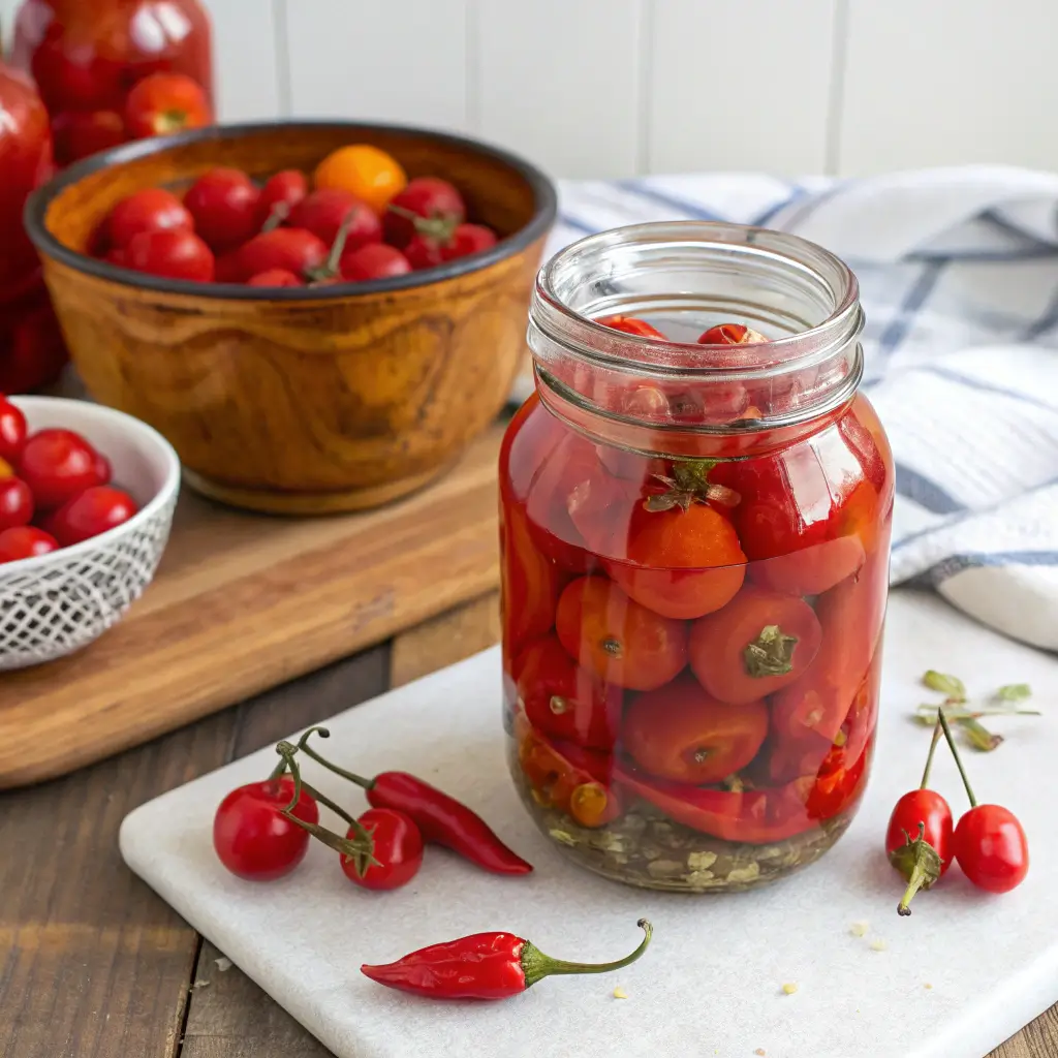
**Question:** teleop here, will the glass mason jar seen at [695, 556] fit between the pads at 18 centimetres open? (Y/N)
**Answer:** Y

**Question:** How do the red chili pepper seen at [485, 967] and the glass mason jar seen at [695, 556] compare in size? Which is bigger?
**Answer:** the glass mason jar

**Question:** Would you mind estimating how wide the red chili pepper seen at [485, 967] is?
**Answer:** 1.3 centimetres

